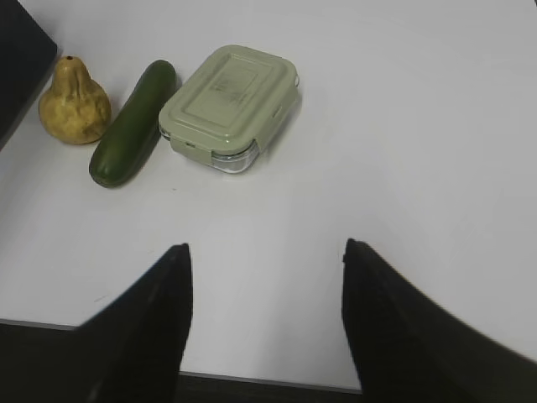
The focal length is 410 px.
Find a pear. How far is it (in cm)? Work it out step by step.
Pixel: (75, 104)
Edges: (60, 141), (90, 77)
Apparent size = √((90 − 60)² + (141 − 77)²) = 71 px
Real size ≈ 7.3 cm
Distance = focal length × real size / apparent size = 410 × 7.3 / 71 = 42.2 cm
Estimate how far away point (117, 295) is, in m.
0.35
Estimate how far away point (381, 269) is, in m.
0.10
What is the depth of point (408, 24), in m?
0.56
